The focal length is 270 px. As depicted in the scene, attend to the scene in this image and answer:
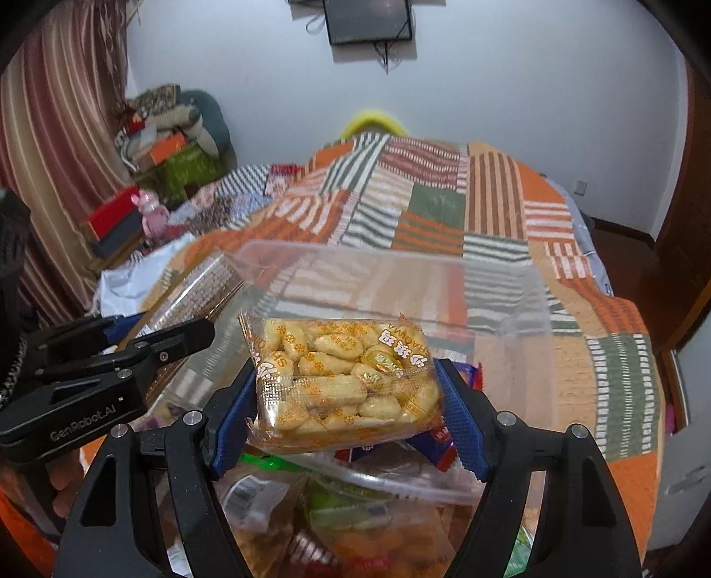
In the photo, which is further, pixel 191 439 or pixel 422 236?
pixel 422 236

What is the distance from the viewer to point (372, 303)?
270 mm

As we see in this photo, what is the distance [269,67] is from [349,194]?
1.292 metres

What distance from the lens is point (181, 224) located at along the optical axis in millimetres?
854

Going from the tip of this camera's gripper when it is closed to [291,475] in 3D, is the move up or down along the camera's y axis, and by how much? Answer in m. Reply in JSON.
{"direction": "down", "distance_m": 0.061}

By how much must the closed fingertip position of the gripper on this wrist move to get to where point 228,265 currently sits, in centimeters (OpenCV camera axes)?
(-7.4, -5.5, 2.9)

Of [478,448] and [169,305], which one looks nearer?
[478,448]

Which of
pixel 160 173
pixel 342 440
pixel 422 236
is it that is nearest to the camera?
pixel 342 440

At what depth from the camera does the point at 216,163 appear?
1.423 metres

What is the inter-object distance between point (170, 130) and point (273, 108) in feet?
2.113

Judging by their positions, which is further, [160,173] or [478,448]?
[160,173]

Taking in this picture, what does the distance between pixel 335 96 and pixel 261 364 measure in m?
1.512

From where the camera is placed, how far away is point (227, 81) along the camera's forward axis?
1.136 metres

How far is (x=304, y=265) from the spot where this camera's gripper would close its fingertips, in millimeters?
162

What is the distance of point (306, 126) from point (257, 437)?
160.1 cm

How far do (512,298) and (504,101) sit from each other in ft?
4.623

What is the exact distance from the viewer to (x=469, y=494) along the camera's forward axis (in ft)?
0.293

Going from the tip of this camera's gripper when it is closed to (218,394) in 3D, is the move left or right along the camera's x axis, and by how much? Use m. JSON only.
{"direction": "left", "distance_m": 0.045}

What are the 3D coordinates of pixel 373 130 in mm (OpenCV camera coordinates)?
(137, -867, 1262)

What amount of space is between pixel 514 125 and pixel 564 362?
144.4 centimetres

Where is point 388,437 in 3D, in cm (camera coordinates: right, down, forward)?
(1.5, 5.1, 8.8)

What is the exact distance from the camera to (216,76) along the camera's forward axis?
1115mm

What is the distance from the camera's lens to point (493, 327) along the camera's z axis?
0.229 metres

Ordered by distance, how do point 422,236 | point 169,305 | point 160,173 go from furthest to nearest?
1. point 160,173
2. point 422,236
3. point 169,305

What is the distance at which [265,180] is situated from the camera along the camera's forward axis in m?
0.910

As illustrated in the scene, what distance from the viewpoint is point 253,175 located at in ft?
2.995

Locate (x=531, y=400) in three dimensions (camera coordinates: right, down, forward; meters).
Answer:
(0.145, 0.083, 0.169)
